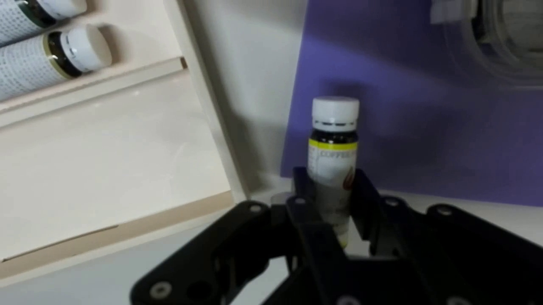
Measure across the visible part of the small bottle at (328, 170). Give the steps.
Actual size ≈ 2.3 cm
Endpoints: (307, 169), (354, 173)
Size in pixels = sqrt((354 - 307)^2 + (173 - 169)^2) = 47 px
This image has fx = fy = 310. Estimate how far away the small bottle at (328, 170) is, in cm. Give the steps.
Depth = focal length * actual size / size in pixels = 310 * 2.3 / 47 = 15.2 cm
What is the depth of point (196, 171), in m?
0.196
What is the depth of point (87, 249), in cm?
19.8
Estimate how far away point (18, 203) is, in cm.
19.3
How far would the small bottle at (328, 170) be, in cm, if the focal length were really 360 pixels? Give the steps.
Depth = focal length * actual size / size in pixels = 360 * 2.3 / 47 = 17.6 cm
